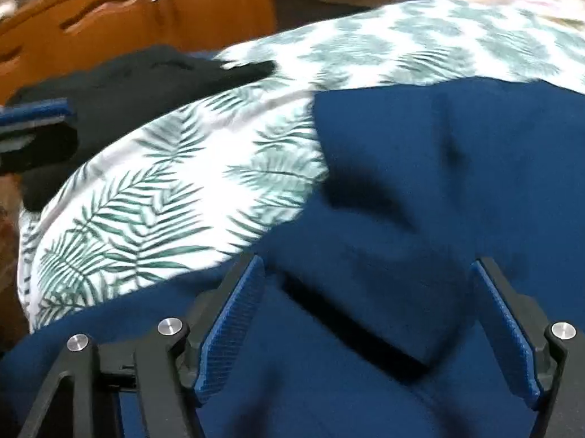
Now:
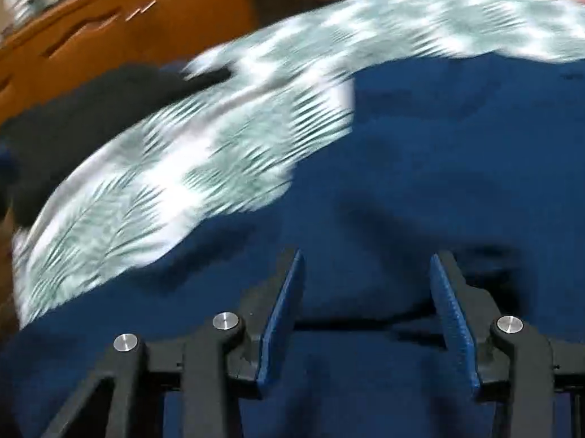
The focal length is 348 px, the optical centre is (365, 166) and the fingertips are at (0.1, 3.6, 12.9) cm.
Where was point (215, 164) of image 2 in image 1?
[258, 166]
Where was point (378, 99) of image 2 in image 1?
[430, 114]
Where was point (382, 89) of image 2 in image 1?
[435, 105]
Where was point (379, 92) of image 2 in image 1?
[432, 108]
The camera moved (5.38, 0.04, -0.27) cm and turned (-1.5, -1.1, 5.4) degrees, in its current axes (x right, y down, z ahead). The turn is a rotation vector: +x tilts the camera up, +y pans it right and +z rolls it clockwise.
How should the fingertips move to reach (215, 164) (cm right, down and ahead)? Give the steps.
Same point in image 1: (258, 166)
Lens distortion: too large to triangulate
Depth ≈ 30.4 cm
Right of the camera ≈ -14.0 cm
Down from the camera ≈ -0.2 cm
Offset = (right, down, depth) − fingertips = (-14.0, -0.2, 30.4) − (0.1, 3.6, 12.9) = (-14.1, -3.8, 17.5) cm
Between the fingers? no
